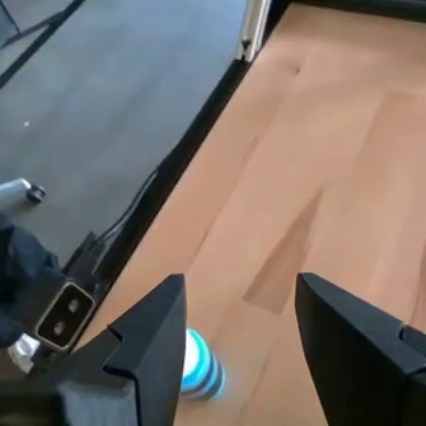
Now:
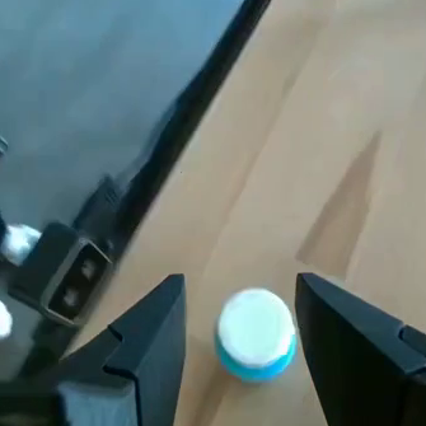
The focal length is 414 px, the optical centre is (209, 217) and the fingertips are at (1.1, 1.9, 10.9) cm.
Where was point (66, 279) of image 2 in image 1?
[53, 312]
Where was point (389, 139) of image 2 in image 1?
[330, 195]
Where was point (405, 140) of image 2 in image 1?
[342, 196]
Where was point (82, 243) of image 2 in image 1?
[66, 285]
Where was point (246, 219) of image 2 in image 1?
[206, 264]
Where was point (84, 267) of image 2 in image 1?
[71, 305]
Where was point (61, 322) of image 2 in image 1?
[53, 348]
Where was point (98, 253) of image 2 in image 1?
[82, 293]
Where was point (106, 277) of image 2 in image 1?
[89, 312]
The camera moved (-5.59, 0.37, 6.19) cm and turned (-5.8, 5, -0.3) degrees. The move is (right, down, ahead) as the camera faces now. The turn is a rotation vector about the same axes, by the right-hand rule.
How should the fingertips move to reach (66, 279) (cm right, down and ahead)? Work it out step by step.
Match in image 1: (53, 312)
Lens distortion: small
With the camera's turn undone = (53, 312) rotated by (5.8, -5, 0.3) degrees = (13, 271)
Disparity in x = 13 - 66 = -53 px
Pixels from centre = 13 - 209 = -196 px
Depth = (focal length * move right - pixels from centre * move ahead) / disparity = (414 * (-5.59) - (-196) * 6.19) / (-53) = (-2314.26 - (-1213.24)) / (-53) = -1101.02 / (-53) = 20.8 cm
Right of the camera = (x - centre x) * depth / focal length = (66 - 209) * 20.8 / 414 = -7.2 cm
Down from the camera = (y - centre y) * depth / focal length = (279 - 217) * 20.8 / 414 = 3.1 cm
From the fingertips = (right, down, depth) - fingertips = (-7.2, 3.1, 20.8) - (1.1, 1.9, 10.9) = (-8.3, 1.2, 9.9) cm
Is that point where the fingertips would close? no
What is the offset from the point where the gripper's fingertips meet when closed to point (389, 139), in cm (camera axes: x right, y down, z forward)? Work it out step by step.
Match in image 1: (330, 195)
Lens distortion: small
With the camera's turn undone = (330, 195) rotated by (5.8, -5, 0.3) degrees = (293, 154)
Disparity in x = 293 - 389 = -96 px
Pixels from centre = 293 - 209 = 84 px
Depth = (focal length * move right - pixels from centre * move ahead) / disparity = (414 * (-5.59) - 84 * 6.19) / (-96) = (-2314.26 - 519.96) / (-96) = -2834.22 / (-96) = 29.5 cm
Right of the camera = (x - centre x) * depth / focal length = (389 - 209) * 29.5 / 414 = 12.8 cm
Down from the camera = (y - centre y) * depth / focal length = (139 - 217) * 29.5 / 414 = -5.6 cm
From the fingertips = (right, down, depth) - fingertips = (12.8, -5.6, 29.5) - (1.1, 1.9, 10.9) = (11.7, -7.5, 18.6) cm
Is that point where the fingertips would close? no
